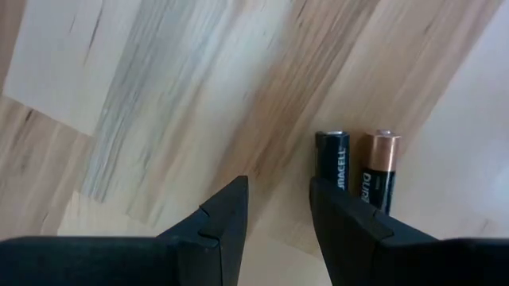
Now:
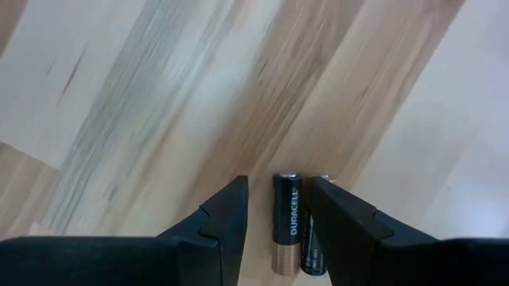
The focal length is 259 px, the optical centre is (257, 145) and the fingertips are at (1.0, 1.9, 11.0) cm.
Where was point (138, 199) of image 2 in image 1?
[174, 162]
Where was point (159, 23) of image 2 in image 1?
out of view
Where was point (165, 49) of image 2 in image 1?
out of view
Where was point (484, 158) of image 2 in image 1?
out of view
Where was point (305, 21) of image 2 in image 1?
out of view
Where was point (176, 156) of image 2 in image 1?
[209, 115]
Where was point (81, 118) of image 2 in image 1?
[108, 79]
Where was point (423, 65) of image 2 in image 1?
out of view
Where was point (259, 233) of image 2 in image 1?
[300, 190]
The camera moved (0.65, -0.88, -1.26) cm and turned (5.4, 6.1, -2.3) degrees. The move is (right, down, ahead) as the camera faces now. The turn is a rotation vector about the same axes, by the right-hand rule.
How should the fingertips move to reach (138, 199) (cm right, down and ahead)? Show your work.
Match in image 1: (174, 162)
Lens distortion: small
Corrected for the turn = (174, 162) rotated by (-5.4, -6.1, 2.3) degrees = (140, 184)
Parallax in y = 184 - 199 = -15 px
Pixels from centre = 184 - 145 = 39 px
Depth = (focal length × move down - pixels from centre × move ahead) / parallax = (259 × (-0.88) - 39 × (-1.26)) / (-15) = (-227.92 - (-49.14)) / (-15) = -178.78 / (-15) = 11.9 cm
Right of the camera = (x - centre x) × depth / focal length = (138 - 257) × 11.9 / 259 = -5.5 cm
Down from the camera = (y - centre y) × depth / focal length = (199 - 145) × 11.9 / 259 = 2.5 cm
From the fingertips = (right, down, depth) - fingertips = (-5.5, 2.5, 11.9) - (1.0, 1.9, 11.0) = (-6.5, 0.6, 0.9) cm
Is that point where the fingertips would close? no
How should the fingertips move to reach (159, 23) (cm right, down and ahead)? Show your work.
Match in image 1: out of view, so can't triangulate
Estimated depth ≈ 11.8 cm
Right of the camera = (x - centre x) × depth / focal length = (159 - 257) × 11.8 / 259 = -4.5 cm
Down from the camera = (y - centre y) × depth / focal length = (23 - 145) × 11.8 / 259 = -5.6 cm
From the fingertips = (right, down, depth) - fingertips = (-4.5, -5.6, 11.8) - (1.0, 1.9, 11.0) = (-5.5, -7.5, 0.8) cm
Is that point where the fingertips would close? no
